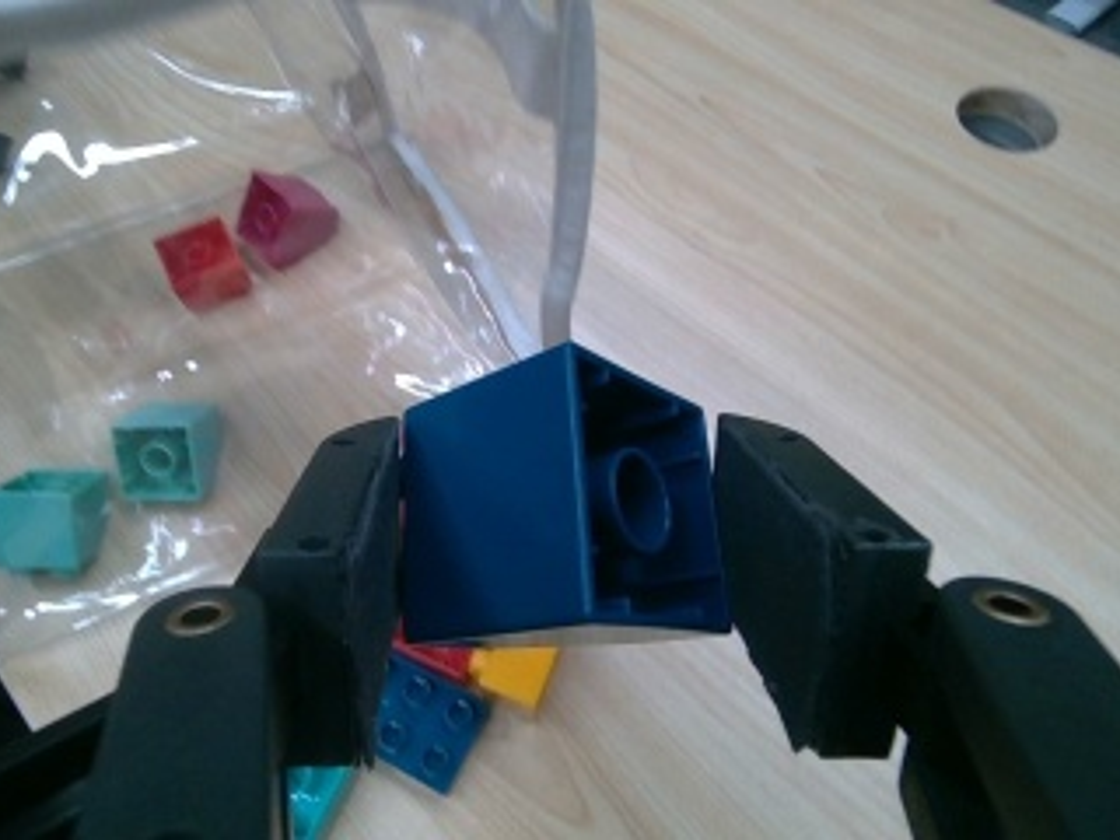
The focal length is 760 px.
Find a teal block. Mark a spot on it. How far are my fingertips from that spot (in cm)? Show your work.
Where the fingertips would meet: at (556, 464), depth ≈ 11.2 cm
Teal block: at (169, 432), depth ≈ 28.9 cm
Forward = object depth - fingertip depth = 28.9 - 11.2 = 17.7 cm
Right of the fingertips ≈ -13.3 cm
Down from the fingertips ≈ -0.2 cm
Straight-line distance = sqrt(forward^2 + right^2 + down^2) = sqrt(17.7^2 + (-13.3)^2 + (-0.2)^2) = 22.1 cm
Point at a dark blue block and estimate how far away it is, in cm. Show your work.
Pixel: (432, 712)
Edges: (399, 767), (443, 679)
Size in pixels = sqrt((443 - 399)^2 + (767 - 679)^2) = 98 px
Real size ≈ 3.0 cm
Distance = focal length * real size / size in pixels = 760 * 3.0 / 98 = 23.3 cm
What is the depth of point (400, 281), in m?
0.352
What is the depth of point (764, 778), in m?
0.247
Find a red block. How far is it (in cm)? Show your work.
Pixel: (194, 250)
Edges: (188, 229), (221, 303)
Size in pixels = sqrt((221 - 188)^2 + (303 - 229)^2) = 81 px
Real size ≈ 3.5 cm
Distance = focal length * real size / size in pixels = 760 * 3.5 / 81 = 32.8 cm
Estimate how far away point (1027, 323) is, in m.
0.331
